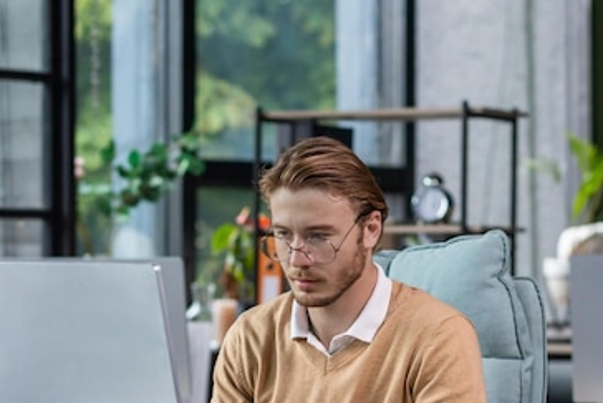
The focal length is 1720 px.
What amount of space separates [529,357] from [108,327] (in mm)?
1031

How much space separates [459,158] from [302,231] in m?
5.15

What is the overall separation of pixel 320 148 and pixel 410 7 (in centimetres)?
529

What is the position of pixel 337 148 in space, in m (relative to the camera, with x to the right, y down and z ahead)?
(0.05, -0.08, 2.47)

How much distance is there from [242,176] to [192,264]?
1.47ft

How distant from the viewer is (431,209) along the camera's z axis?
604 centimetres

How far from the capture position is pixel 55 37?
19.7 ft

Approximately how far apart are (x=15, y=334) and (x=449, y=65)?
5650 mm

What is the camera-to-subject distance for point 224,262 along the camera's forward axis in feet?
22.0

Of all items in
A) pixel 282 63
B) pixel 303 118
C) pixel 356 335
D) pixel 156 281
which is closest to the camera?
pixel 156 281

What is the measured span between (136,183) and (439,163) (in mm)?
1973

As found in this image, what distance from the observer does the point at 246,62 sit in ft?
23.0

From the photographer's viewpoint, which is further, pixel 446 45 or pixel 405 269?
pixel 446 45

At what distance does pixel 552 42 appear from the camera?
7841 mm

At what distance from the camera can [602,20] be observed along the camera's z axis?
8004 millimetres

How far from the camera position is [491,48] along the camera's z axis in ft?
25.3

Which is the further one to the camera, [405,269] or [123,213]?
[123,213]

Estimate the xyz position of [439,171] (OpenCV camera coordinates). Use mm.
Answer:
(606, -131, 7577)

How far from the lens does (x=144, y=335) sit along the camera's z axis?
2.01m

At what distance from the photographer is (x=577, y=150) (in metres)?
7.33

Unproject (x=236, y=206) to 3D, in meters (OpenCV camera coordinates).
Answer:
(-0.26, 0.02, 6.87)

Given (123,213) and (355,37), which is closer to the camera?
(123,213)

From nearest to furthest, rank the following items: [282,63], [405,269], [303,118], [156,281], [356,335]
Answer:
[156,281]
[356,335]
[405,269]
[303,118]
[282,63]
